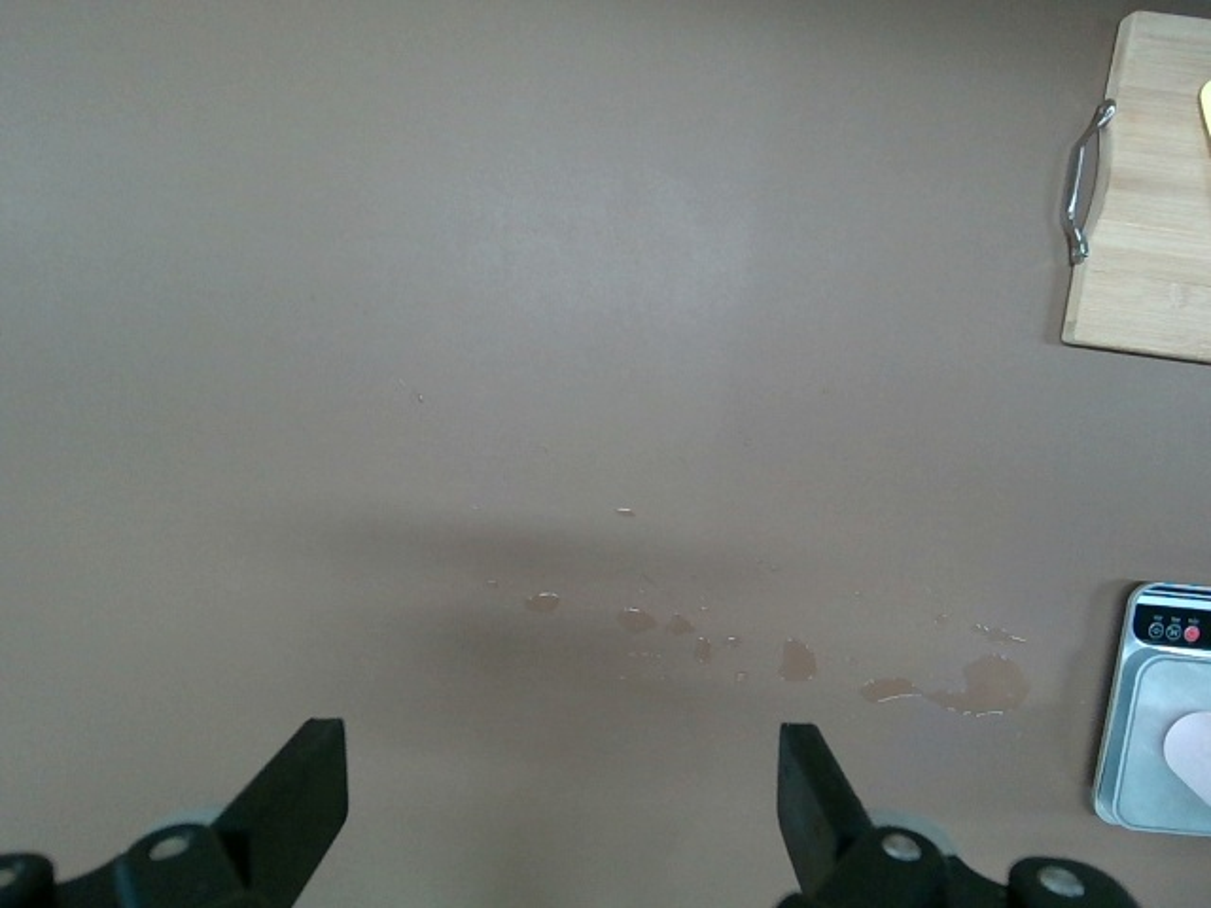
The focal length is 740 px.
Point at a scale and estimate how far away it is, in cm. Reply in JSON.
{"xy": [1155, 765], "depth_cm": 57.0}
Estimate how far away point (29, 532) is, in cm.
55.9
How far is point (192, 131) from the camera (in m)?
0.53
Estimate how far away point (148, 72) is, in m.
0.52
